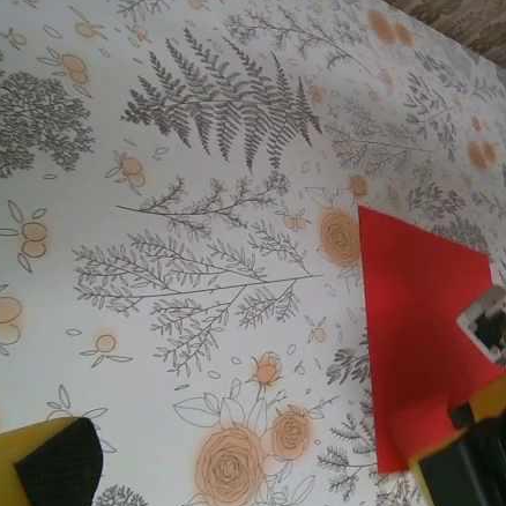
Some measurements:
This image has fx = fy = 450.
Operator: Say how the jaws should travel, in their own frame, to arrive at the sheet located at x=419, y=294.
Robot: right: 91 millimeters, then down: 110 millimeters, then forward: 262 millimeters
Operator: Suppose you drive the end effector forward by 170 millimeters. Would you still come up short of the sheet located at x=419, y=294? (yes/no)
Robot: yes
